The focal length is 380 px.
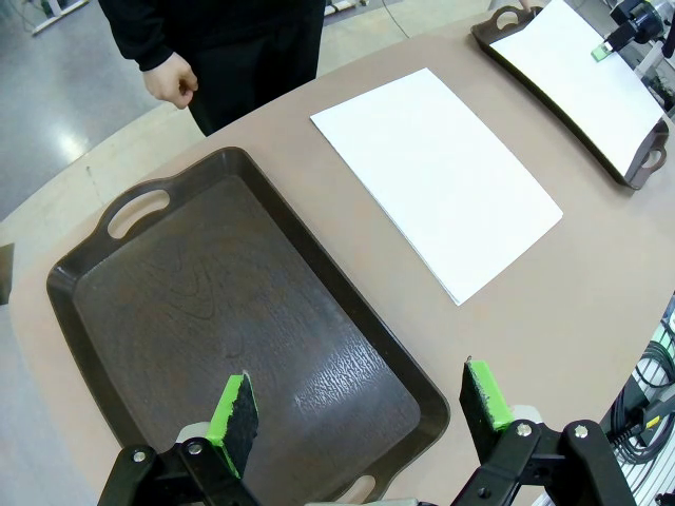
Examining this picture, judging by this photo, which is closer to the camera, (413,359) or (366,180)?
(413,359)

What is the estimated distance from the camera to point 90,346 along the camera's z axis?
1.116 ft

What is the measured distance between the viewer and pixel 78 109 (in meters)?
1.367

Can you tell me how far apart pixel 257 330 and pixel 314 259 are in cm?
9.6

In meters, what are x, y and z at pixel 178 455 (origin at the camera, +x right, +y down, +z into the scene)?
(-0.042, 0.055, 0.092)

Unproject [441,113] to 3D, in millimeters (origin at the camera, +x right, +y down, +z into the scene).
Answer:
(170, -224, 533)

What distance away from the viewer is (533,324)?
44.0 centimetres

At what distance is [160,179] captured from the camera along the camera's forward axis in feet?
1.355

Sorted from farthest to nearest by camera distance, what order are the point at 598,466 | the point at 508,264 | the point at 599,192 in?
the point at 599,192, the point at 508,264, the point at 598,466

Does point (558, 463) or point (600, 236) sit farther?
point (600, 236)

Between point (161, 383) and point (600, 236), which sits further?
point (600, 236)

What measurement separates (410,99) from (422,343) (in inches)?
14.03

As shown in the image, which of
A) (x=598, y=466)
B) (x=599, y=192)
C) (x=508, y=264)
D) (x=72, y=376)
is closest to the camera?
(x=598, y=466)

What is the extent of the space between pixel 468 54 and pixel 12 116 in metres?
1.966

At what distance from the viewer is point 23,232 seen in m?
1.158

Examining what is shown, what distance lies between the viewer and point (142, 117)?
139.6 cm

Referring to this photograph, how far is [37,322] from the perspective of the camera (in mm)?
344

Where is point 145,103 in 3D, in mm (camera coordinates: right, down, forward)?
(-789, -676, 1419)

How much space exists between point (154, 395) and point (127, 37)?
48.0cm

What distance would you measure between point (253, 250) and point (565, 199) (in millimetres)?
477

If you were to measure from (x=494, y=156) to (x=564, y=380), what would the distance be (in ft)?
1.101

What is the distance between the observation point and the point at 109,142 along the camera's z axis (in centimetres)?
133.5

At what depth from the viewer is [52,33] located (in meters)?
1.513
